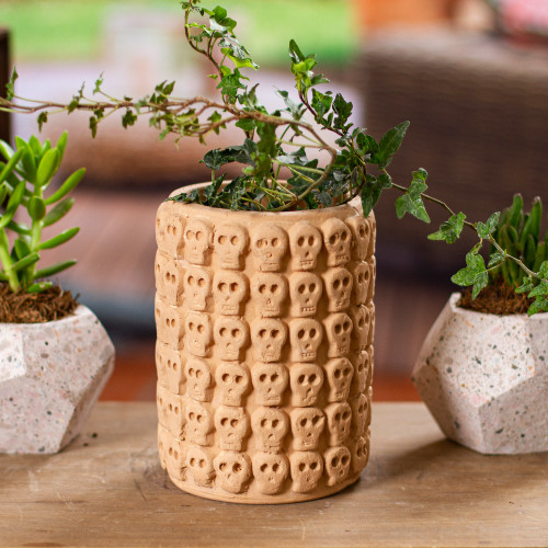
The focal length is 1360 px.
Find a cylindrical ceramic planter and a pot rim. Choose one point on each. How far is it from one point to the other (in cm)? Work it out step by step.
Cylindrical ceramic planter: at (263, 351), depth ~ 88.5 cm
Pot rim: at (266, 214), depth ~ 87.8 cm
Offset in the image plane ~ 8.9 cm
Depth offset = 88.5 - 87.8 = 0.7 cm
Distance = sqrt(offset in the image plane**2 + depth offset**2) = sqrt(8.9**2 + 0.7**2) = 8.9 cm
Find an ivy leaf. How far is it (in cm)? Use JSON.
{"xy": [413, 198], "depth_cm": 90.0}
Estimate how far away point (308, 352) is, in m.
0.889
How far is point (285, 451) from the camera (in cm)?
90.6
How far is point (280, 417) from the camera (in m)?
0.895
